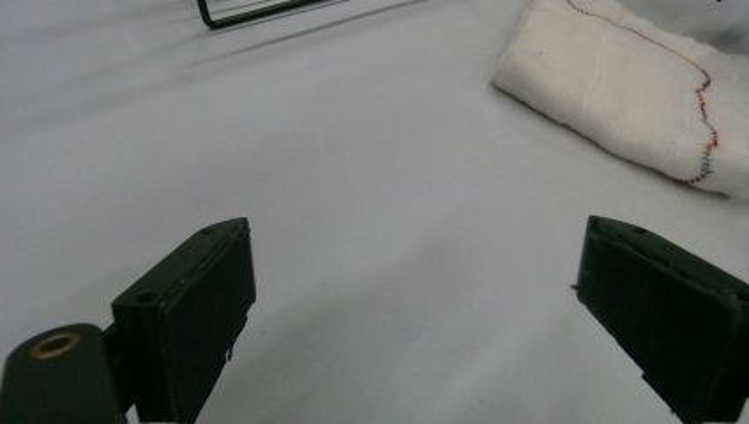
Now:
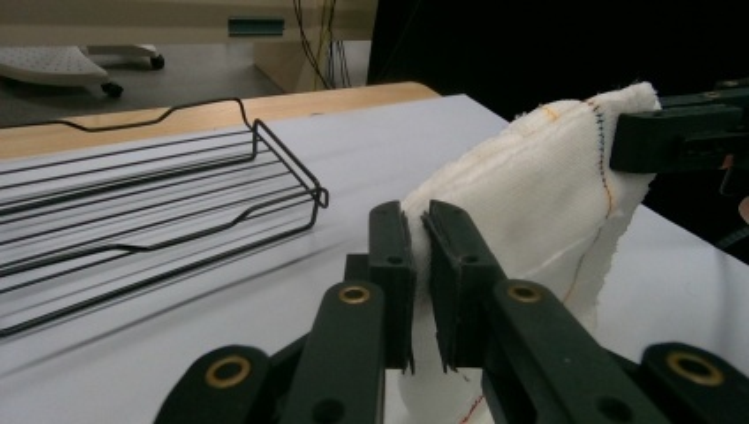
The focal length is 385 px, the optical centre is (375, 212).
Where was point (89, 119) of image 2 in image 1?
out of view
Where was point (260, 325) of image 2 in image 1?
[438, 36]
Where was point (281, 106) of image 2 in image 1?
out of view
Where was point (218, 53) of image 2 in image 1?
out of view
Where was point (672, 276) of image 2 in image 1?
out of view
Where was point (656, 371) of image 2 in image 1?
on the gripper
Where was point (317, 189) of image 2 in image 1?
out of view
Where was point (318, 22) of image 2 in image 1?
out of view
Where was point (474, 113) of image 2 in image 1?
out of view
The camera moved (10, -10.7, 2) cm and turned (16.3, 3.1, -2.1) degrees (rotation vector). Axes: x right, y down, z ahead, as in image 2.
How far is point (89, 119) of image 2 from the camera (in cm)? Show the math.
Same point in image 1: out of view, so can't triangulate
Depth ≈ 39.7 cm
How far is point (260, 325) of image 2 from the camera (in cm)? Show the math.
Same point in image 1: (438, 36)
Lens distortion: small
With the camera's turn undone = (438, 36) rotated by (-16.3, -3.1, 2.1) degrees = (416, 159)
Parallax in y = 159 − 325 = -166 px
Pixels from centre = 159 − 212 = -53 px
Depth = (focal length × move down − pixels from centre × move ahead) ÷ parallax = (385 × (-10.7) − (-53) × 2) ÷ (-166) = (-4119.5 − (-106)) ÷ (-166) = -4013.5 ÷ (-166) = 24.2 cm
